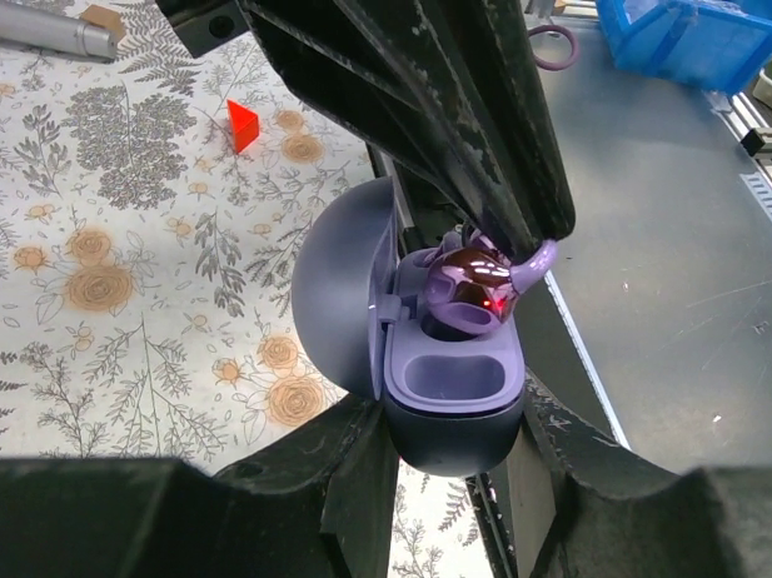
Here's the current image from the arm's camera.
Operator: State the distance between the gripper fingertips and the glossy purple earbud. (Unit: metres)
Robot: 0.052
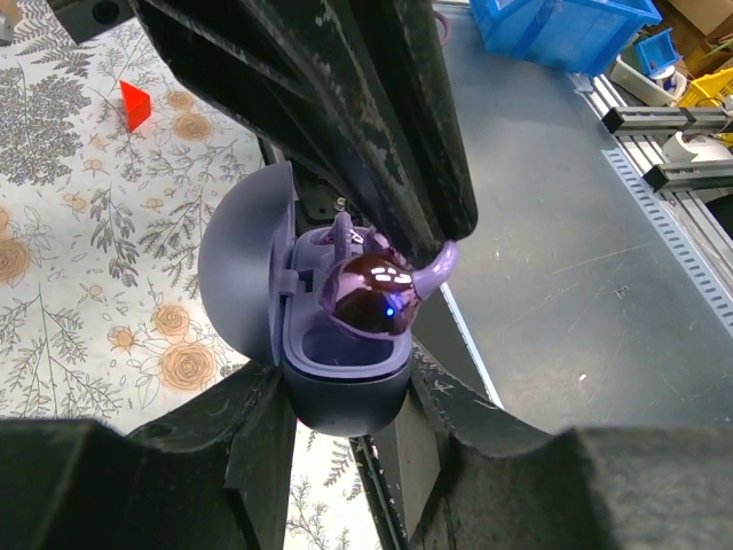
Operator: State the distance between the gripper fingertips and the purple charging case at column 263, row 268. (Unit: metres)
Robot: 0.059
